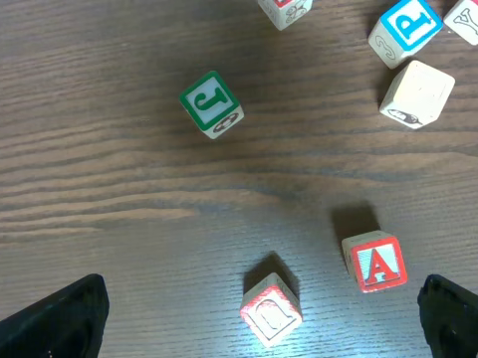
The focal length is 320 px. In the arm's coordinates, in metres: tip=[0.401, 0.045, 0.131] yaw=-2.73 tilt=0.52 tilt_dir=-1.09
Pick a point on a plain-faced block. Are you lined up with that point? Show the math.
Plain-faced block: at (420, 89)
Spot straight below the gripper: (266, 239)
Offset right in the picture ≈ 0.096 m
Offset up in the picture ≈ 0.098 m
Picture right, in the arm's axes = (cos(yaw), sin(yaw)) = (cos(-2.73), sin(-2.73)) = (-0.916, -0.400)
Picture up, in the arm's axes = (-sin(yaw), cos(yaw)) = (0.400, -0.916)
Move = offset right * picture right + offset up * picture up = 0.096 * (-0.916, -0.400) + 0.098 * (0.400, -0.916) = (-0.049, -0.128) m
Goal = tip + move = (0.401, 0.045) + (-0.049, -0.128) = (0.352, -0.083) m
Length of the move = sqrt((-0.049)^2 + (-0.128)^2) = 0.137 m
Lined up (within 0.02 m)? 0.137 >= 0.02, so no
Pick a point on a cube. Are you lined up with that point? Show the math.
Cube: at (409, 24)
Spot straight below the gripper: (266, 239)
Offset right in the picture ≈ 0.090 m
Offset up in the picture ≈ 0.140 m
Picture right, in the arm's axes = (cos(yaw), sin(yaw)) = (cos(-2.73), sin(-2.73)) = (-0.916, -0.400)
Picture up, in the arm's axes = (-sin(yaw), cos(yaw)) = (0.400, -0.916)
Move = offset right * picture right + offset up * picture up = 0.090 * (-0.916, -0.400) + 0.140 * (0.400, -0.916) = (-0.026, -0.164) m
Goal = tip + move = (0.401, 0.045) + (-0.026, -0.164) = (0.375, -0.119) m
Length of the move = sqrt((-0.026)^2 + (-0.164)^2) = 0.166 m
Lined up (within 0.02 m)? 0.166 >= 0.02, so no
